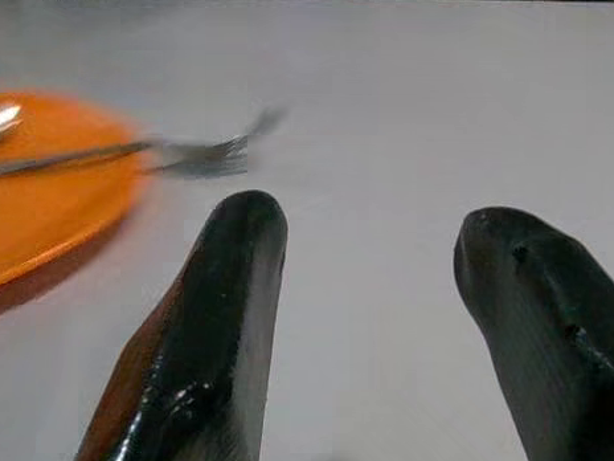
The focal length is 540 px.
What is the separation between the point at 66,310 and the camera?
20.7cm

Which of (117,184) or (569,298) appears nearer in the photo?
(569,298)

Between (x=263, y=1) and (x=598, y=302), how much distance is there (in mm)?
785

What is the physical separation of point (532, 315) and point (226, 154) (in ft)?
0.81

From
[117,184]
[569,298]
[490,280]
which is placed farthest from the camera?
[117,184]

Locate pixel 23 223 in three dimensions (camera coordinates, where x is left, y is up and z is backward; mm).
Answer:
(127, 4, -245)

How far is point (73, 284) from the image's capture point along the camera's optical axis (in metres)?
0.22

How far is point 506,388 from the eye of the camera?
86 millimetres

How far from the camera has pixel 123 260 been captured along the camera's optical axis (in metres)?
0.23

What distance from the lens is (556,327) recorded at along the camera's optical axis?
67 mm

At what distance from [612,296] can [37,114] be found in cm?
34.1

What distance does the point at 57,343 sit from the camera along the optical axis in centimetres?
19.3

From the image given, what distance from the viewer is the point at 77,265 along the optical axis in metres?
0.23

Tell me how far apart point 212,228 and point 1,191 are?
0.739ft

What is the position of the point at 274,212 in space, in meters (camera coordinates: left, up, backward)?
(0.005, 0.003, -0.090)

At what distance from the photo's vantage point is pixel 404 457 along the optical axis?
0.482ft

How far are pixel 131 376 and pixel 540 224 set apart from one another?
6.4 cm

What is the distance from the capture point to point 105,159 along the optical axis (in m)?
0.29

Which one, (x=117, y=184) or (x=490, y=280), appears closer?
(x=490, y=280)

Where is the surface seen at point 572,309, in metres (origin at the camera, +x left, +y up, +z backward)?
(-0.033, -0.010, -0.067)

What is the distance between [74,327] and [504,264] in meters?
0.17

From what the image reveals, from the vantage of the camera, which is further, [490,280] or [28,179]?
[28,179]

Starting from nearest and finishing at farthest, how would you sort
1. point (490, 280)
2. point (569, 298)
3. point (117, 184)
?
point (569, 298) < point (490, 280) < point (117, 184)
